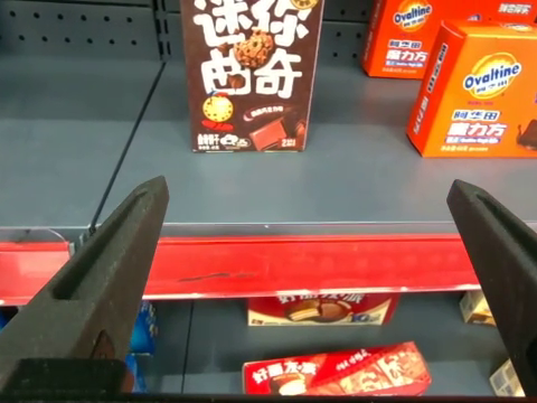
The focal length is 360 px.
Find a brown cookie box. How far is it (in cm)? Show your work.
Location: (253, 73)
Edge pixels: (187, 76), (313, 76)
Span in pixels = 313 - 187 = 126 px
True span ≈ 9.4 cm
Distance = focal length * true span / span in pixels = 360 * 9.4 / 126 = 26.9 cm
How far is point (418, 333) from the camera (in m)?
0.664
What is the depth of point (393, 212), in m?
0.256
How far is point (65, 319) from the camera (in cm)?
6.9
